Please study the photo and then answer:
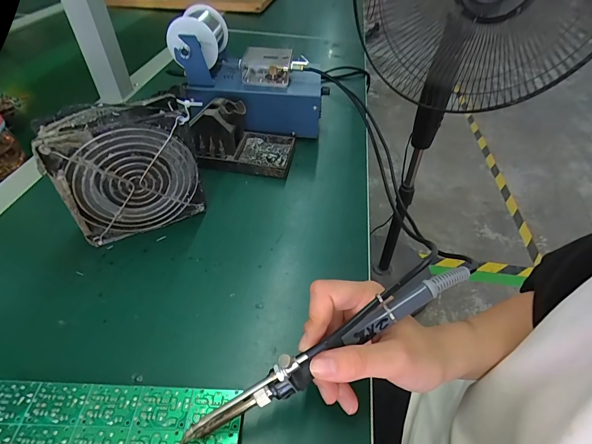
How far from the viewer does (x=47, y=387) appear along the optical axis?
230mm

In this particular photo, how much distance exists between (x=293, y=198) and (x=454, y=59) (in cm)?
40.1

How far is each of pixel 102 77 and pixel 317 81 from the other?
346 millimetres

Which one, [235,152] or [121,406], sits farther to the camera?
[235,152]

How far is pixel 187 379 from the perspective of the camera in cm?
25.2

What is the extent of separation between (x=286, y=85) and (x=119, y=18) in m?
0.922

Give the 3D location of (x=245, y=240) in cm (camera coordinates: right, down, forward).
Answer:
(-5.3, 1.9, 35.4)

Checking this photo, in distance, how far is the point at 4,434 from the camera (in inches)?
8.26

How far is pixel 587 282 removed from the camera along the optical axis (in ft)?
0.738

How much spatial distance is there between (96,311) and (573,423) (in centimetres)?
34.4

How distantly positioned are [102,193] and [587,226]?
6.567 ft

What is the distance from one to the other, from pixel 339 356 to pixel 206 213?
234mm

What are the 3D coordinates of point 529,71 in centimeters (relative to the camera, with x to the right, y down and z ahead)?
(40.8, -26.2, 58.4)

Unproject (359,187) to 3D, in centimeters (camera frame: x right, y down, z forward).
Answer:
(8.1, -4.4, 42.8)

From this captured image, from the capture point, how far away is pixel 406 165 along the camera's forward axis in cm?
94.9

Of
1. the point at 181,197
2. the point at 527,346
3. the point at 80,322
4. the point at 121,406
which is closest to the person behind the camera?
the point at 121,406

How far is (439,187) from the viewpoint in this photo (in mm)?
1692

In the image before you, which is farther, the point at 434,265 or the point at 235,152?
the point at 434,265

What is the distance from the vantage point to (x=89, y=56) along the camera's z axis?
512 millimetres

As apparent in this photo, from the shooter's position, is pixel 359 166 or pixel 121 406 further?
pixel 359 166

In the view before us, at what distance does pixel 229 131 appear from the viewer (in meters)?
0.408

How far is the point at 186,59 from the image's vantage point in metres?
0.421

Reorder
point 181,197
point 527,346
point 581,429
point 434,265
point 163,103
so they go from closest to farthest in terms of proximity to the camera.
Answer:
point 581,429 < point 527,346 < point 163,103 < point 181,197 < point 434,265
